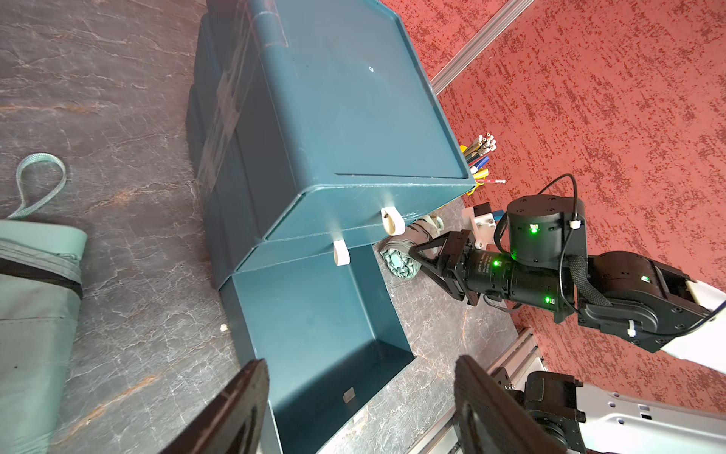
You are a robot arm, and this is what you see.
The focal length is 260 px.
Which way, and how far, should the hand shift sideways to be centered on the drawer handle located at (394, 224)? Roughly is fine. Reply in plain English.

Should be 1 inch right.

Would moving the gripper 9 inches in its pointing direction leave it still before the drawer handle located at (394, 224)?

No

